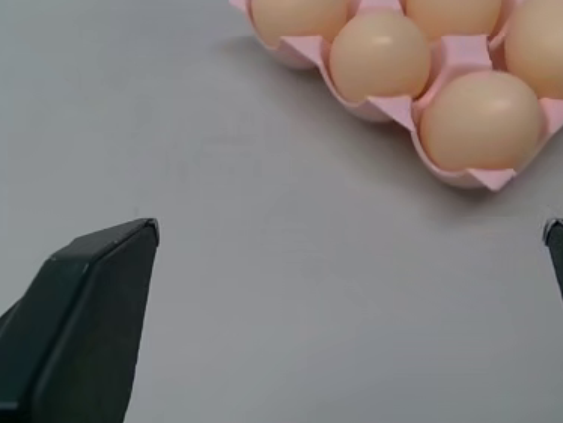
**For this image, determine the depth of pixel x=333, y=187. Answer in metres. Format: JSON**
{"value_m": 0.220}

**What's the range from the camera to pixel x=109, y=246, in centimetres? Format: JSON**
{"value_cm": 8.1}

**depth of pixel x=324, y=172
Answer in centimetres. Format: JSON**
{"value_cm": 22.4}

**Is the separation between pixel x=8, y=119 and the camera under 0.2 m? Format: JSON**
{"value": false}

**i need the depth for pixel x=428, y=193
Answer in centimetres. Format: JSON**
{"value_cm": 22.0}

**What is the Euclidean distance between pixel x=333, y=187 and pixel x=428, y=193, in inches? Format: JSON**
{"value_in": 1.4}

